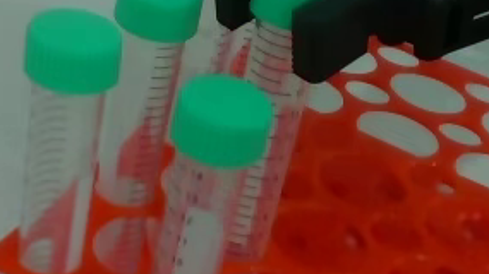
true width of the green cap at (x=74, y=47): 2.0 centimetres
